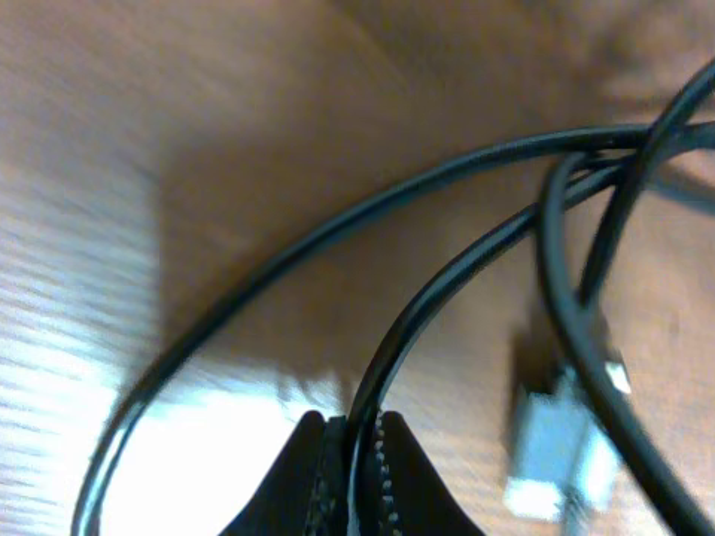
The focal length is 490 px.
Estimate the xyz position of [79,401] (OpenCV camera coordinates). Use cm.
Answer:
(-5.7, 2.7, 9.8)

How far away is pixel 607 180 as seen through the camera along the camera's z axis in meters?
0.102

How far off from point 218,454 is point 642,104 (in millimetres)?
120

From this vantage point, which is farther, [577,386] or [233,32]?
[577,386]

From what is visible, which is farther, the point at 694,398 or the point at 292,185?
the point at 694,398

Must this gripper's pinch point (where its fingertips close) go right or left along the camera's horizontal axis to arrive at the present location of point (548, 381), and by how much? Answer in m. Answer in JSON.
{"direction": "right", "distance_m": 0.048}

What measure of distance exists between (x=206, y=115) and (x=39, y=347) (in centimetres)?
5.6

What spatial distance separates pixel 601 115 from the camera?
10.4 centimetres

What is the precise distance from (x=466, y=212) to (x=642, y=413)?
0.074 m

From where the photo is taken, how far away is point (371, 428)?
93 mm

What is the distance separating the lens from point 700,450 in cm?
13.2

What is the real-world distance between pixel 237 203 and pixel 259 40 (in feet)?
0.099

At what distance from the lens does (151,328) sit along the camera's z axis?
0.318 ft

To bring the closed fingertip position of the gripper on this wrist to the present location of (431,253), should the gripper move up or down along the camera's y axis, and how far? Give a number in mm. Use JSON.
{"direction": "up", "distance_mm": 37}

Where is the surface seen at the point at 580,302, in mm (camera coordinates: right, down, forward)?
(48, 8, 105)

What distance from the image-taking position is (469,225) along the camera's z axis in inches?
4.09

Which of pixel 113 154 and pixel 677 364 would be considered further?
pixel 677 364

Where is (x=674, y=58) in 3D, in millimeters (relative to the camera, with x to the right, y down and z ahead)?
(68, -45, 104)

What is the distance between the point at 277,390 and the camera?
10.5 centimetres

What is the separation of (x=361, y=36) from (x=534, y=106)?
0.039 m

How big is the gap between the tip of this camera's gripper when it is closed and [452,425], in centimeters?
3.2

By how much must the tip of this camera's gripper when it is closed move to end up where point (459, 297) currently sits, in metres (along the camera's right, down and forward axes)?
(0.024, -0.027, 0.013)

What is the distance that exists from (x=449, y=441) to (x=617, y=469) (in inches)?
1.82

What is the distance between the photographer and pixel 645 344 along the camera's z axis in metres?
0.120

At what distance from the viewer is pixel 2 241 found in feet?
0.290
